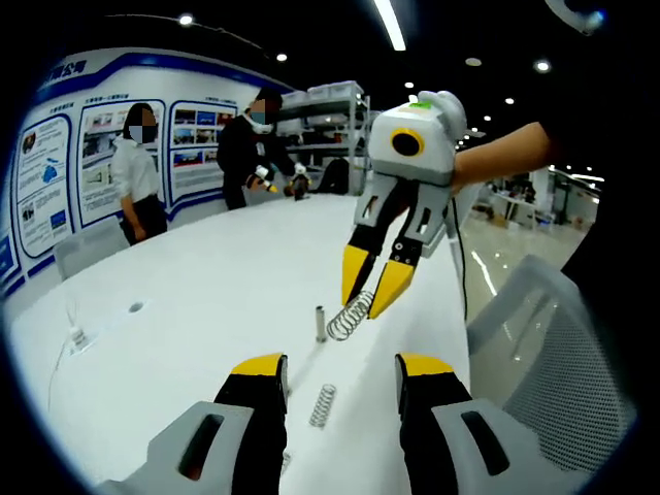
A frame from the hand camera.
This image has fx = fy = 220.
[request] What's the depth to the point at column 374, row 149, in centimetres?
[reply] 17.3 cm
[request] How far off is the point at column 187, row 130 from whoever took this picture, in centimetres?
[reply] 160.9 cm
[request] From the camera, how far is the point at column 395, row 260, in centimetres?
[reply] 16.2 cm
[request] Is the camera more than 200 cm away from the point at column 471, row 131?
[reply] yes
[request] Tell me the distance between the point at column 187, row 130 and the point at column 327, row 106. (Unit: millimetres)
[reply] 1621 mm
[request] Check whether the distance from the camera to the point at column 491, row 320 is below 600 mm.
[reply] yes
